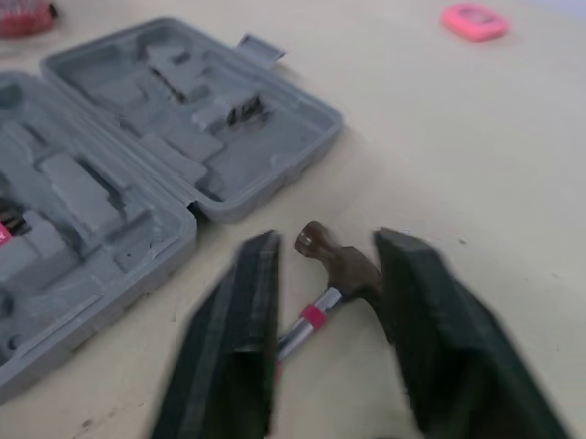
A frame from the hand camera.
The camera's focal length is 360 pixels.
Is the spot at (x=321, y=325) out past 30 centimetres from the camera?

no

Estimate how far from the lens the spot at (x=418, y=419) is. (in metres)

0.073 metres.

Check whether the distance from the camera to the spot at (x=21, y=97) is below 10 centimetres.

no

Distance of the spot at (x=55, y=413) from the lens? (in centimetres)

Maybe 14.2 centimetres.

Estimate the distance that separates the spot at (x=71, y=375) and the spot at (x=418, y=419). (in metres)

Straight line: 0.144 metres.

